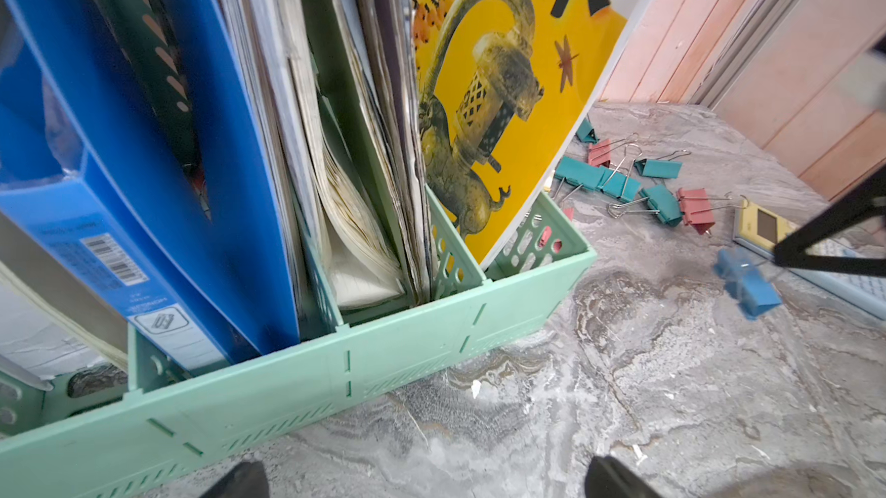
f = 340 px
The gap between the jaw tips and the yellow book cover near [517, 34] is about 21.7 centimetres.
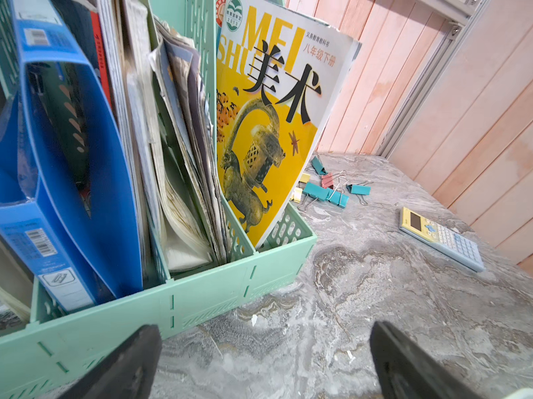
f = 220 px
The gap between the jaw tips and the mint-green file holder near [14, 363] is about 17.0 centimetres.
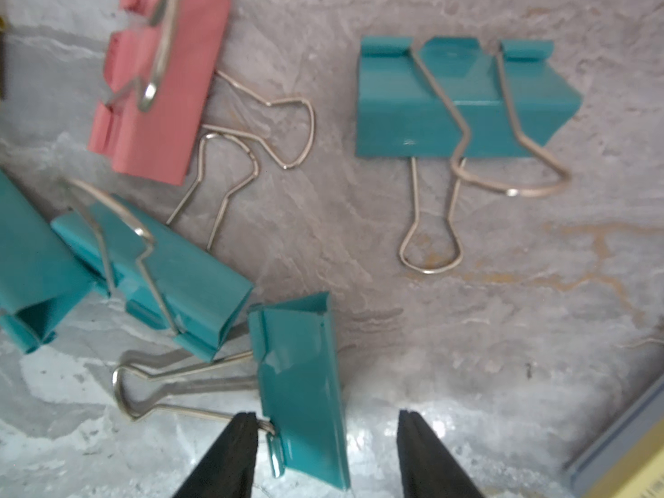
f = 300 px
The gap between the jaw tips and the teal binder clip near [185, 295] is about 5.8 centimetres.
